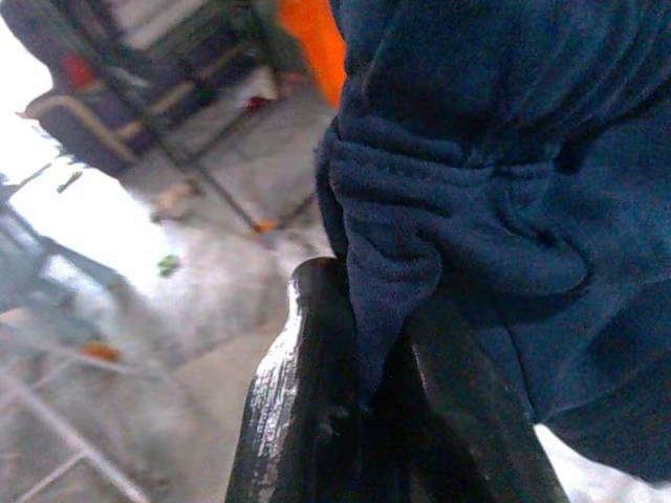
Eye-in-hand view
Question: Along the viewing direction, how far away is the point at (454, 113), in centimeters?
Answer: 6.5 cm

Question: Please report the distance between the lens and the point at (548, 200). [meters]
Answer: 0.079 m

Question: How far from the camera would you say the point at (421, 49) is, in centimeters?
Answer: 6.0 cm

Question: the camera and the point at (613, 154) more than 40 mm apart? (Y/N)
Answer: Y

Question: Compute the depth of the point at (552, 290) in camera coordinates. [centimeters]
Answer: 7.6 cm

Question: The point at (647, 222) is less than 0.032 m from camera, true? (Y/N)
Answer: N

